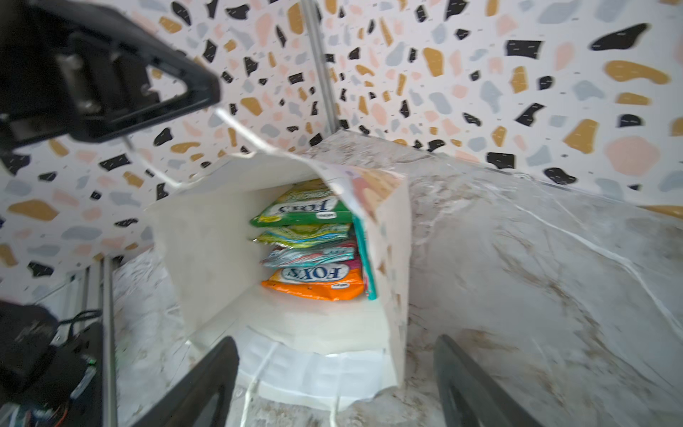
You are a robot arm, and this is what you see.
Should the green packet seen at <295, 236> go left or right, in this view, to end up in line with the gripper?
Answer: right
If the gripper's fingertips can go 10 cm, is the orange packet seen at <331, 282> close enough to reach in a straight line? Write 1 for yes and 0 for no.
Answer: 0
